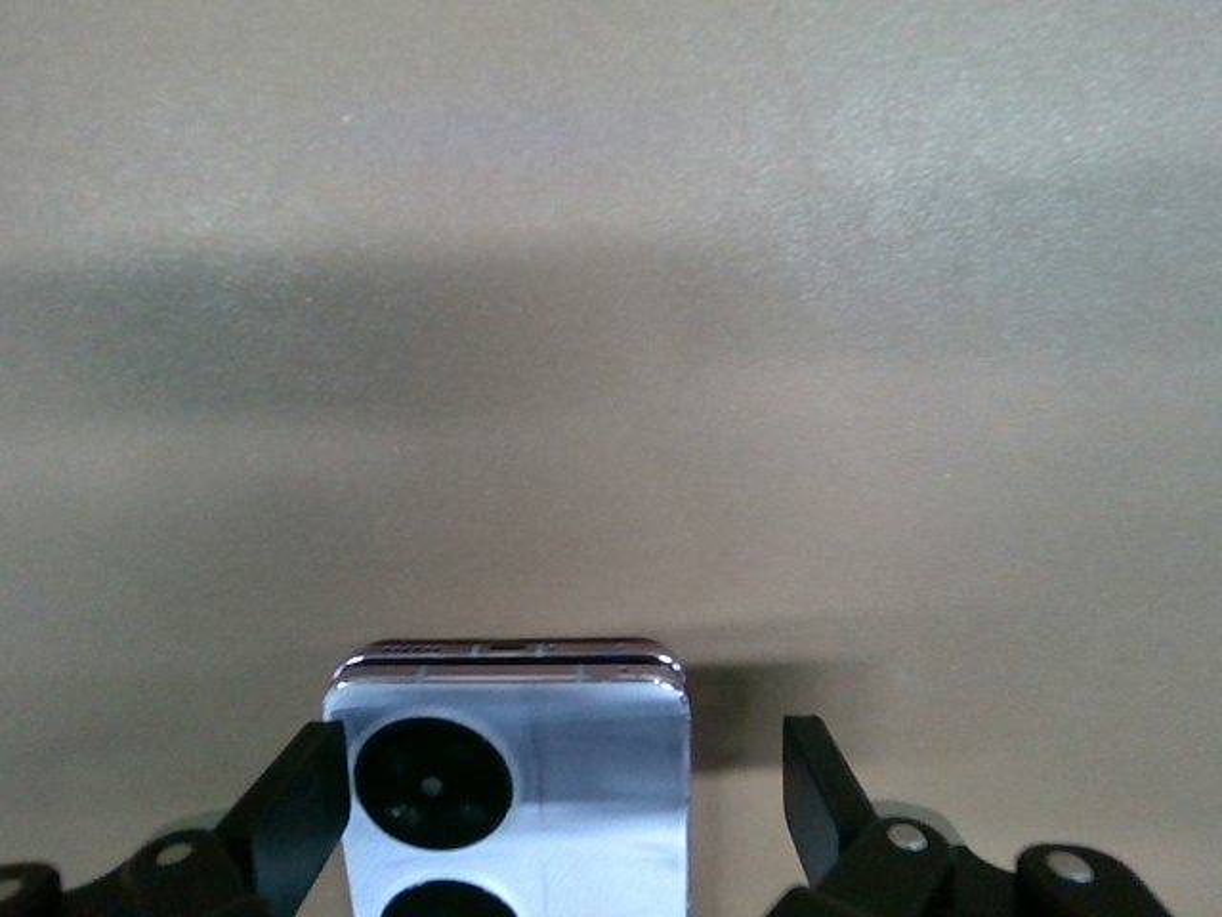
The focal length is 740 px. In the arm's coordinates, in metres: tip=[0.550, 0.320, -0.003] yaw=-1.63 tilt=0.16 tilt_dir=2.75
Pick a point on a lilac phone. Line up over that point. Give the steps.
Lilac phone: pixel (573, 736)
Where the gripper would land: (567, 730)
Error right in the picture ≈ 0.003 m
Error up in the picture ≈ 0.011 m
Picture right, in the arm's axes = (cos(yaw), sin(yaw)) = (cos(-1.63), sin(-1.63)) = (-0.059, -0.998)
Picture up, in the arm's axes = (-sin(yaw), cos(yaw)) = (0.998, -0.059)
Move = error right × picture right + error up × picture up = 0.003 × (-0.059, -0.998) + 0.011 × (0.998, -0.059) = (0.011, -0.004) m
Target = tip + move = (0.550, 0.320) + (0.011, -0.004) = (0.561, 0.316) m
Length of the move = √(0.011² + (-0.004)²) = 0.012 m
Lined up before moving (within 0.02 m)? 0.012 < 0.02, so yes
